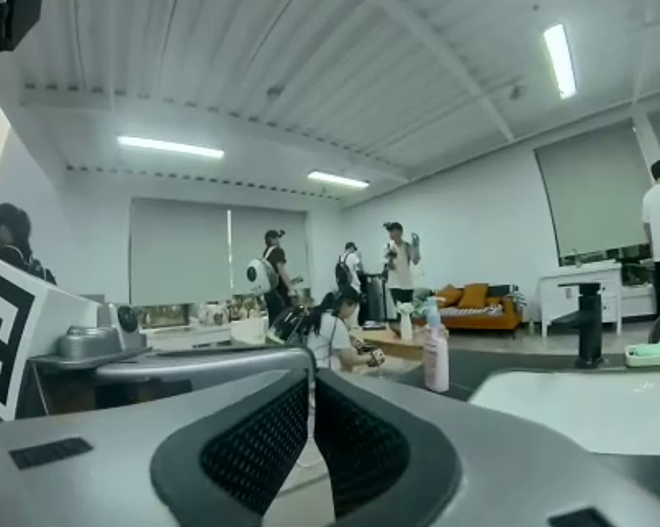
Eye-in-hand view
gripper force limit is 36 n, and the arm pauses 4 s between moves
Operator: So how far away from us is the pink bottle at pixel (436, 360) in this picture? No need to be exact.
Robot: 0.4 metres
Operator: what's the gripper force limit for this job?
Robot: the gripper force limit is 36 n.
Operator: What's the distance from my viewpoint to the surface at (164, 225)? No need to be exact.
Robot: 3.5 metres
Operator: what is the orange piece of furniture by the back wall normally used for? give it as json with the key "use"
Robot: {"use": "sitting on"}
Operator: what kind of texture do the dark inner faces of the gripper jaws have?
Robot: a mesh-like grid of small holes
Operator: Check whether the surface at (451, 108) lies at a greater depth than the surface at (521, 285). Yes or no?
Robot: No
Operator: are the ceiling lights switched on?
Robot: yes, they're on
